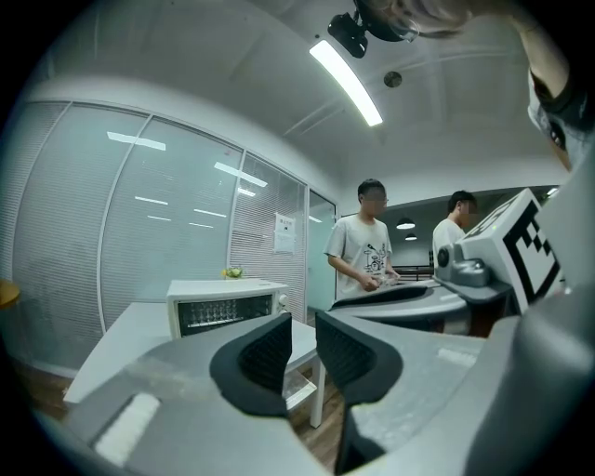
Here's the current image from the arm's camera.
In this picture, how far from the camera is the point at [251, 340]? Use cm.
6 cm.
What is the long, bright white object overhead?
It is a ceiling light.
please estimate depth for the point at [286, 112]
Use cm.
183 cm.
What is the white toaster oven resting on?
It is resting on a white table.
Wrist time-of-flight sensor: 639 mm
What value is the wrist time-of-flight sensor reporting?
639 mm
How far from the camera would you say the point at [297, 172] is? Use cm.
203 cm.
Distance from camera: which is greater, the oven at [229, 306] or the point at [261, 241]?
The point at [261, 241].
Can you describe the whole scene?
This is a wide fisheye view of an indoor room with glass partition walls and bright ceiling lights. A gripper with dark finger pads fills the foreground, with a white oven on a table beyond it. Two people in light T-shirts stand further back, and part of another person is visible at the right edge.
